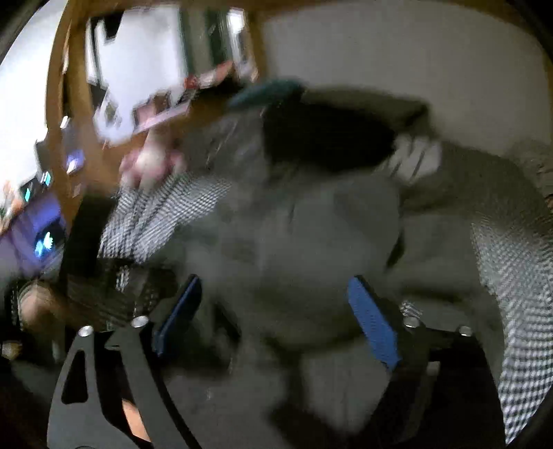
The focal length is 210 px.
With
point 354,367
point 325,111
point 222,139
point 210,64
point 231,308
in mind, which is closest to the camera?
point 354,367

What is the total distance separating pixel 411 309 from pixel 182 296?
0.722 ft

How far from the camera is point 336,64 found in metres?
0.898

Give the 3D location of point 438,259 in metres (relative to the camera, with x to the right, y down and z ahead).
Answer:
(0.216, 0.047, 0.220)

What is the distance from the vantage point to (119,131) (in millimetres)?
1507

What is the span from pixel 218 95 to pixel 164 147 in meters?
0.621

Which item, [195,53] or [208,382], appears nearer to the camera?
[208,382]

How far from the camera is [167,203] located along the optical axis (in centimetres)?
54.6

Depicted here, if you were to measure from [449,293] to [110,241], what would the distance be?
0.636 meters

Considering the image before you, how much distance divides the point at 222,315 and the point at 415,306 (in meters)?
0.216

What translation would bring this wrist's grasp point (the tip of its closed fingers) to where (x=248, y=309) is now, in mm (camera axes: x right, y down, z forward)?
(-30, 58, 93)

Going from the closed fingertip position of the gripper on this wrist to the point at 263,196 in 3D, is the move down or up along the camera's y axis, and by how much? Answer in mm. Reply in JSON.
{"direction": "up", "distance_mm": 86}

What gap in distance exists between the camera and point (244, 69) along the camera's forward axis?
1200 mm

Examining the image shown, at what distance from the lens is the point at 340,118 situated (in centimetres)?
47.4

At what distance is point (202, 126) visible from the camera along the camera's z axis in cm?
87.5

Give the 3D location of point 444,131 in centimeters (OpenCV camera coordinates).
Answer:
(84.6, -46.2, 73.8)

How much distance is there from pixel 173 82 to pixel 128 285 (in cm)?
235.0

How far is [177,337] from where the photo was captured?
0.073m

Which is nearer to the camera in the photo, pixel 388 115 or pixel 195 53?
pixel 388 115

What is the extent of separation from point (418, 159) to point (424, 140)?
0.380 feet

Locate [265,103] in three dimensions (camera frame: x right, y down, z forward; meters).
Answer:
(-0.047, -0.586, 0.916)

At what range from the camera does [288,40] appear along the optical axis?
0.949m

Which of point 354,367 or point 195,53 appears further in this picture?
point 195,53

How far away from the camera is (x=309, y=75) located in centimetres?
103.2

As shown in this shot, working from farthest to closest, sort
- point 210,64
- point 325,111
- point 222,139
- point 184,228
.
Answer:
point 210,64
point 222,139
point 325,111
point 184,228

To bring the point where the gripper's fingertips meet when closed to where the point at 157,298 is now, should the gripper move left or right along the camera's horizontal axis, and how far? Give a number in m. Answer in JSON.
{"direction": "left", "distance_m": 0.103}

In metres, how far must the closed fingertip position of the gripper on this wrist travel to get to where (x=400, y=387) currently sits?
0.096
